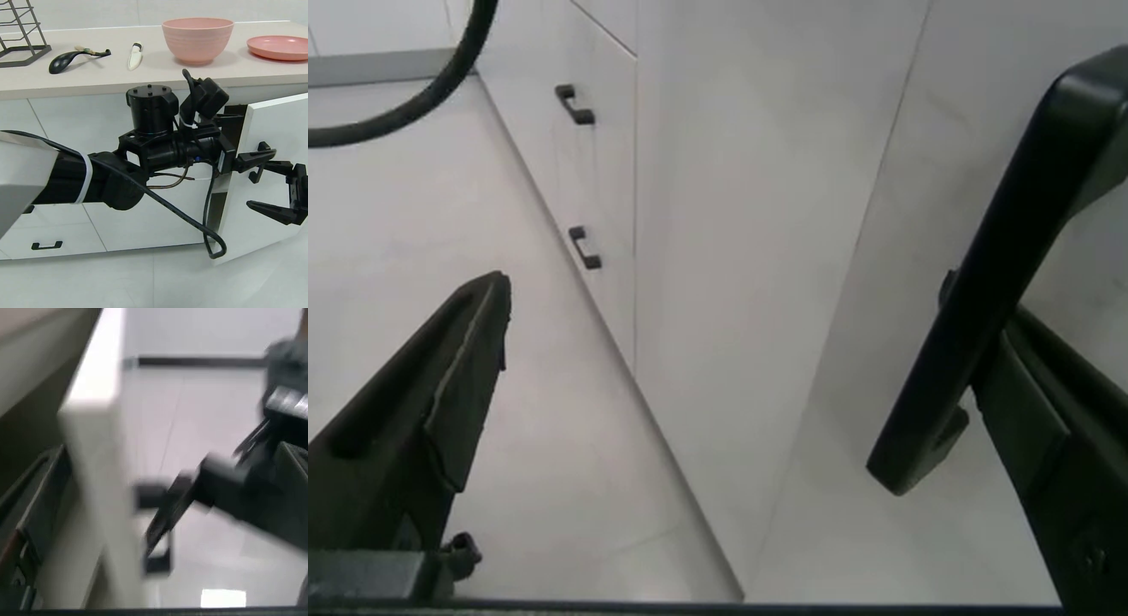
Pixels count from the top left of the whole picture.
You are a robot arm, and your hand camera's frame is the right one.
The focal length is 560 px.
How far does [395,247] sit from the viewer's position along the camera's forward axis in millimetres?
1146

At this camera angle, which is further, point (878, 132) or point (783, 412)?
point (783, 412)

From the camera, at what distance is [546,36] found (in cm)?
80.5

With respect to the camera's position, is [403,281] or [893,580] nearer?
[893,580]

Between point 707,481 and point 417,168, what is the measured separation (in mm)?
1275

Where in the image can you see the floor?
[344, 188]

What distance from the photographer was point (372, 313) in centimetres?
99.4

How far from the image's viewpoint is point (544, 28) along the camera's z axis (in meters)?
0.80

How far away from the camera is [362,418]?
0.08 meters

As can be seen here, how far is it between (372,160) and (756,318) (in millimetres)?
1457

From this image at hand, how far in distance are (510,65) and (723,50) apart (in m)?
0.99

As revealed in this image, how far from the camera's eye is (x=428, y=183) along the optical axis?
1.35 meters

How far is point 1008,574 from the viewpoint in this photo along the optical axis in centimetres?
24.1

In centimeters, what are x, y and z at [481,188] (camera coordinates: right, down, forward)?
(-58.9, -29.5, 134.0)

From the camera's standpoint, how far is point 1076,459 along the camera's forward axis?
8.4 centimetres

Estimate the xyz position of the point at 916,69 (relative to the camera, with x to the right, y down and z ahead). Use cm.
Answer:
(8.1, -9.8, 23.1)

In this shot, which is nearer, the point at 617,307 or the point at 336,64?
the point at 617,307

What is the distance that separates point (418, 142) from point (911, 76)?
1615 millimetres
